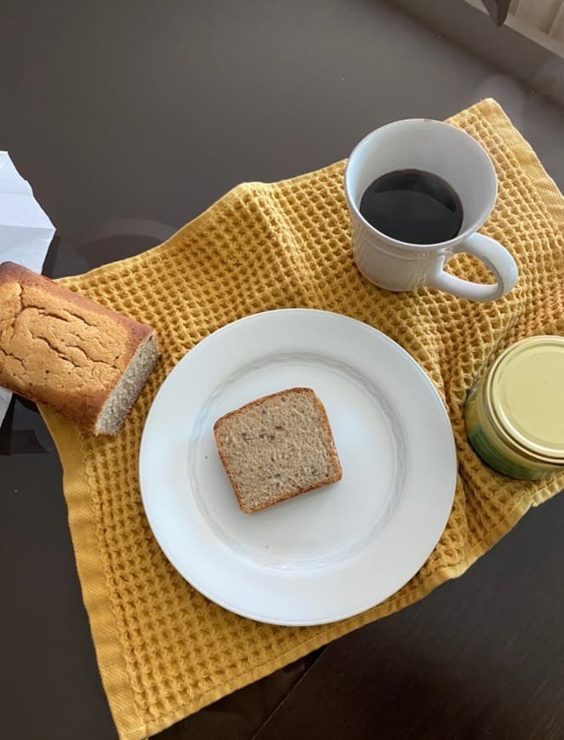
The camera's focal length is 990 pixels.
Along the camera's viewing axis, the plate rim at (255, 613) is 24.6 in out.
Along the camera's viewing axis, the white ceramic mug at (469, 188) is 25.7 in out.
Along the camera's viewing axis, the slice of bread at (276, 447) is 25.7 in out.
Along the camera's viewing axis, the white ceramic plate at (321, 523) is 25.7 in out.
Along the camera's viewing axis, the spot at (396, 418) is 26.2 in out.
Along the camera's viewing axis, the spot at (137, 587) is 25.6 in out.
